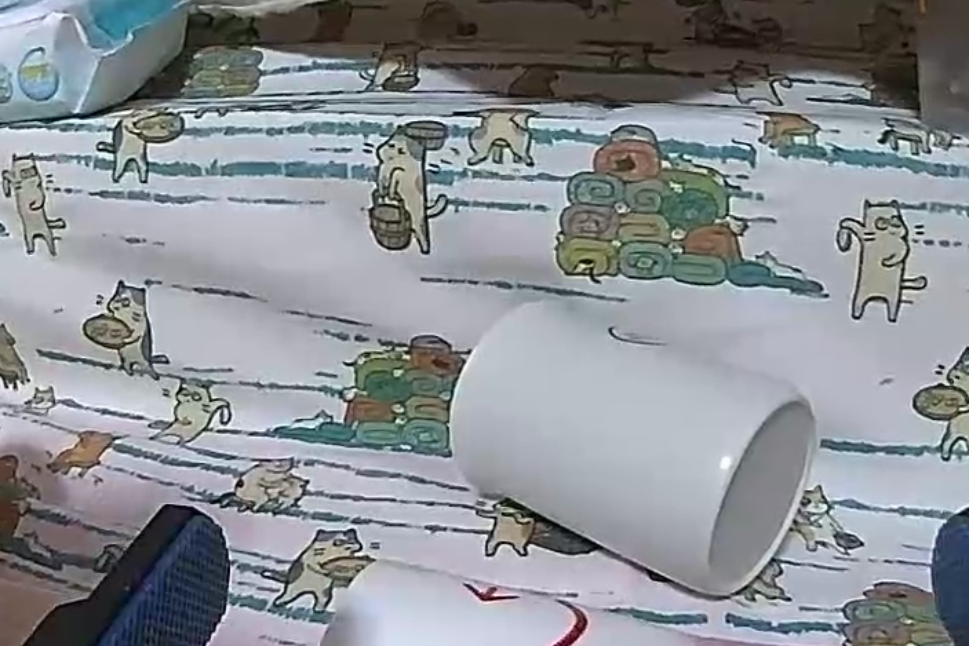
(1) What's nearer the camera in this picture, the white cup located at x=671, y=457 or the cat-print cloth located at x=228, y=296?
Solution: The white cup
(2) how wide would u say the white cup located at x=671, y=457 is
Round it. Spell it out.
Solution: Seven centimetres
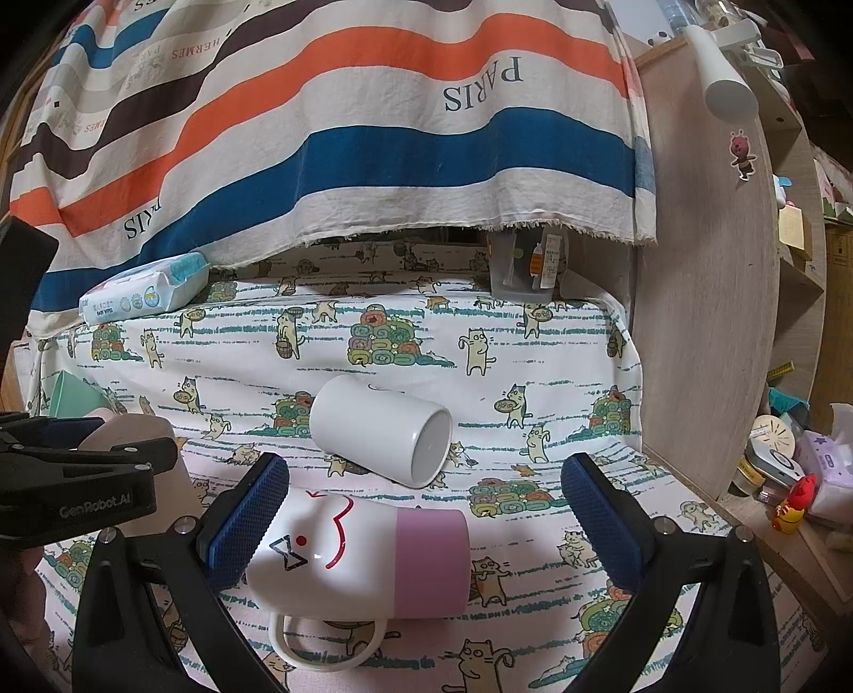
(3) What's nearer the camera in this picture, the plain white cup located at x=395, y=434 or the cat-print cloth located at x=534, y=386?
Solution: The plain white cup
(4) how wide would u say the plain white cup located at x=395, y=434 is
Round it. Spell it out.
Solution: Seven centimetres
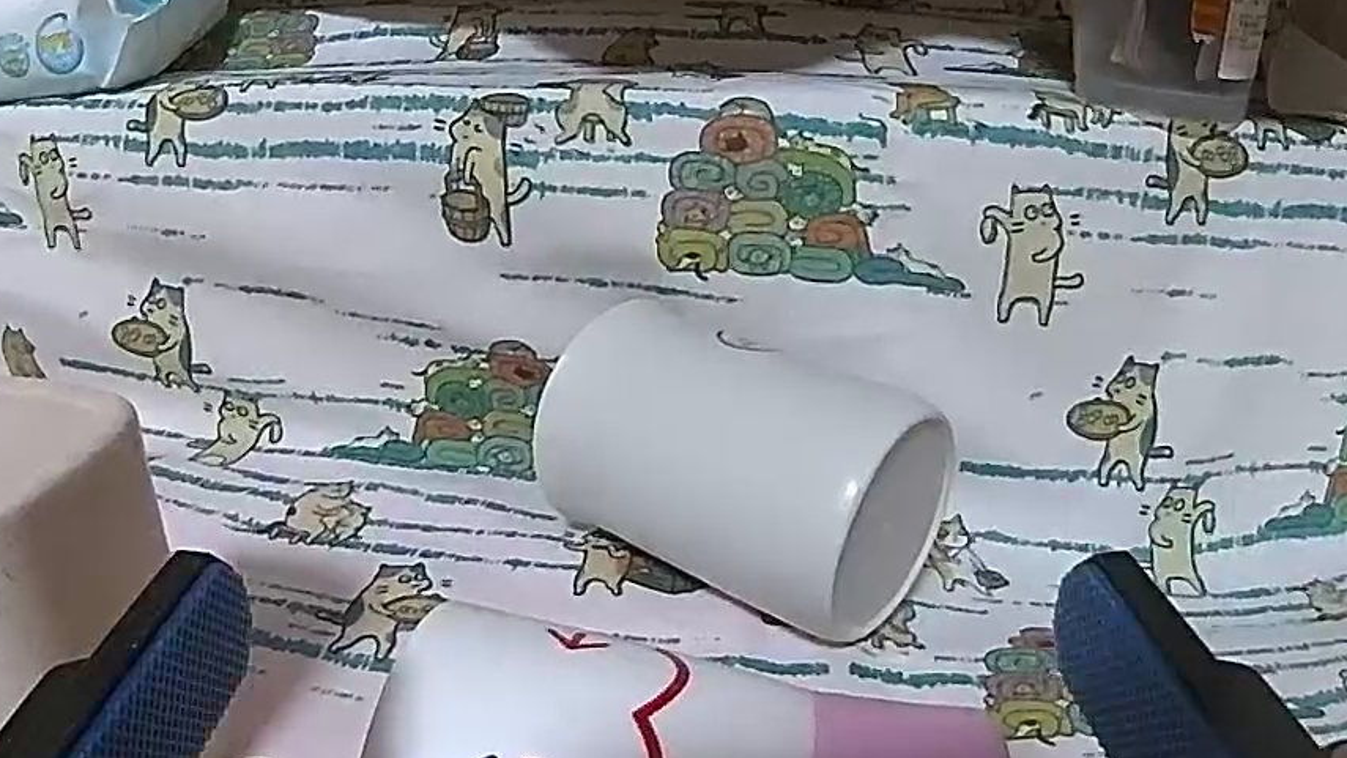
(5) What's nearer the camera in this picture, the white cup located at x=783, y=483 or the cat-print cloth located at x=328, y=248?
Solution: The white cup
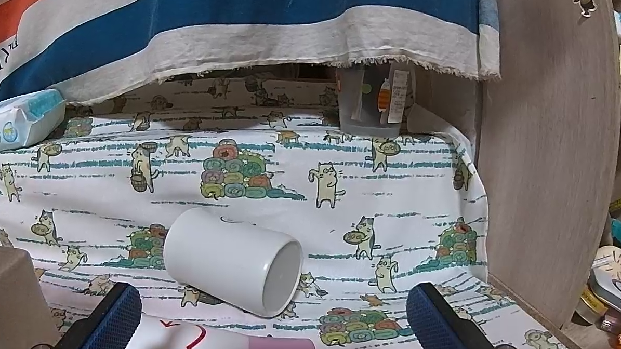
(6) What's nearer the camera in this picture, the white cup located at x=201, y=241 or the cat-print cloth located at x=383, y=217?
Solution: The white cup
